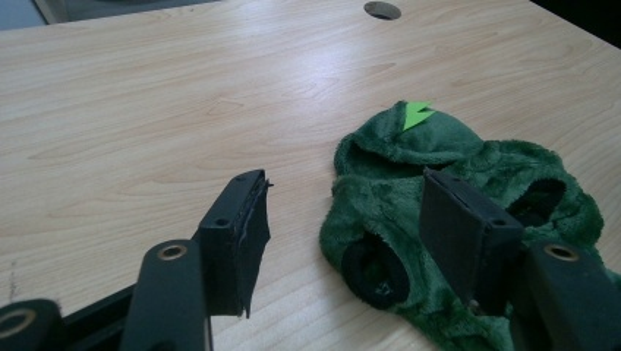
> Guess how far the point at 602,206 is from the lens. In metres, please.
0.25 metres
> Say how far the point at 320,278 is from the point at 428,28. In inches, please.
14 inches
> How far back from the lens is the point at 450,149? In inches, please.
9 inches
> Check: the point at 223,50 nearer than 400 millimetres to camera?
yes
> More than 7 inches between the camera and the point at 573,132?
yes
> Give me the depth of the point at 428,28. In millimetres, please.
393 millimetres
